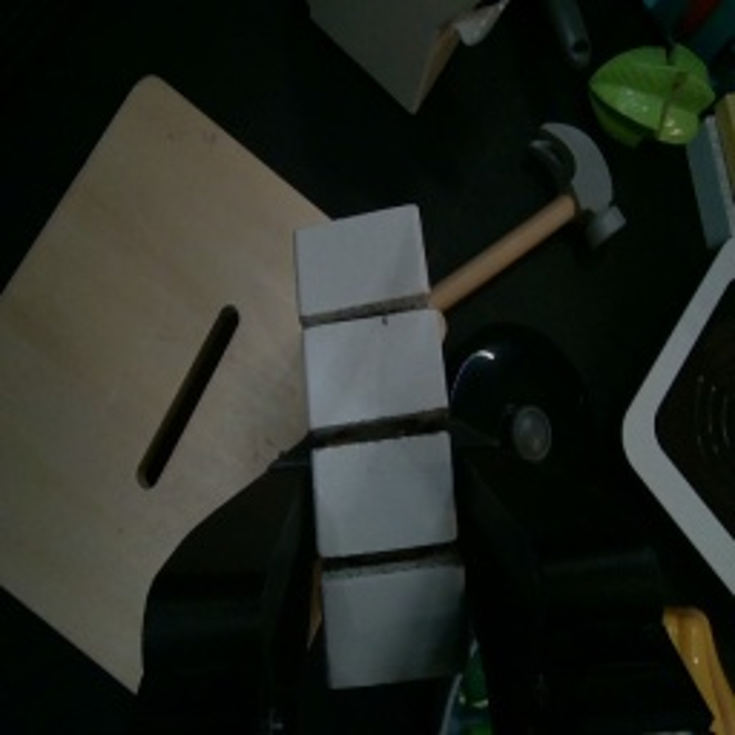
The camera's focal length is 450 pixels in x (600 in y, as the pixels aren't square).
- what is distance of pixel (173, 676) to the camera
- Somewhere near 0.069 metres.
- what is distance of pixel (538, 455) to the camera
- Somewhere near 0.257 metres.
- what is distance of pixel (173, 650) to the camera
- Somewhere near 0.068 metres.
- what is distance of pixel (156, 676) to the camera
- Somewhere near 0.069 metres.
